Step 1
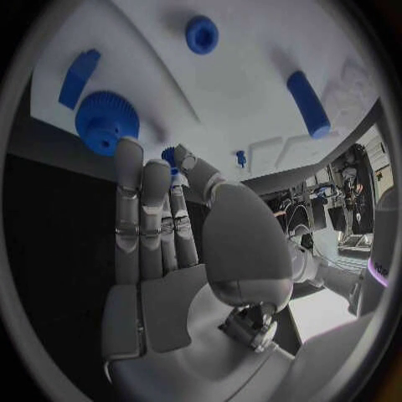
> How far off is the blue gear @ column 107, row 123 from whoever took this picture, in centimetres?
6.0
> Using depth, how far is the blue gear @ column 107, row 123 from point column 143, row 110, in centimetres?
3.3
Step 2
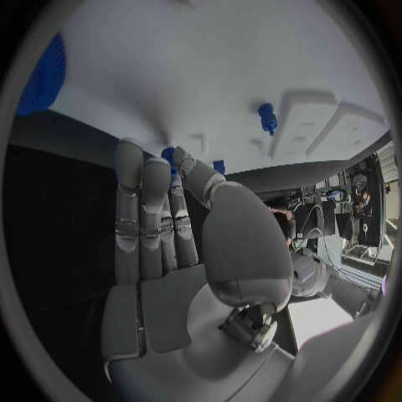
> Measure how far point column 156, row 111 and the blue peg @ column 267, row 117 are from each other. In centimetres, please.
9.2
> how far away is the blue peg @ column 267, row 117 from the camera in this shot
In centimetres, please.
7.3
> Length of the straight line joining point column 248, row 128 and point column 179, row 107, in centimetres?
7.4
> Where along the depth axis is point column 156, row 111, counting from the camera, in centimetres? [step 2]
7.9
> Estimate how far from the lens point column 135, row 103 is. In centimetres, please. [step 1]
7.1
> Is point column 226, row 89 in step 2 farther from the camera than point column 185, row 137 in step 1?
No
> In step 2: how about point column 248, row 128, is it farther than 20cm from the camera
No
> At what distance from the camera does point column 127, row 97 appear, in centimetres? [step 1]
6.3
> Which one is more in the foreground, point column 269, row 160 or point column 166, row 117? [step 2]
point column 166, row 117
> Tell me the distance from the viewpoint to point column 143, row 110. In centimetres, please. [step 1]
7.9
